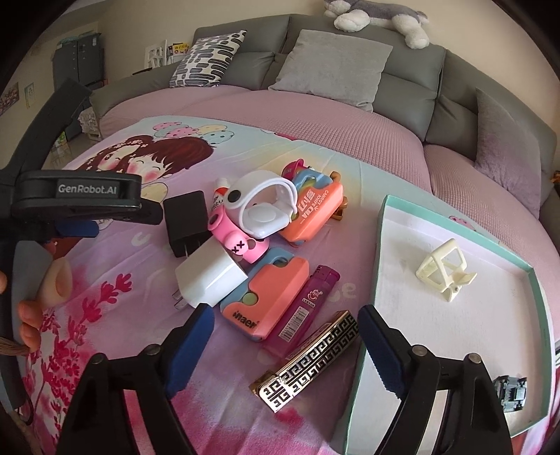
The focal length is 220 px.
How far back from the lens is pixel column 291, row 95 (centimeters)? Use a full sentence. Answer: The distance between the lens and pixel column 291, row 95 is 60.8 centimeters.
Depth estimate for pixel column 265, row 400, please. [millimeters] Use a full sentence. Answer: Pixel column 265, row 400 appears at a camera distance of 98 millimeters.
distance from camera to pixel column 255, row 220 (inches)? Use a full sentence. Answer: Along the camera's viewing axis, pixel column 255, row 220 is 6.3 inches out.
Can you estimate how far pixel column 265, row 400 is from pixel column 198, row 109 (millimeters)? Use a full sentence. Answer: The estimated distance from pixel column 265, row 400 to pixel column 198, row 109 is 671 millimeters.
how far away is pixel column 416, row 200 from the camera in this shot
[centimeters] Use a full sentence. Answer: The distance between the lens and pixel column 416, row 200 is 26.3 centimeters.
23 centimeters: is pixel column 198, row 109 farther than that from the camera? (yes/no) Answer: Yes
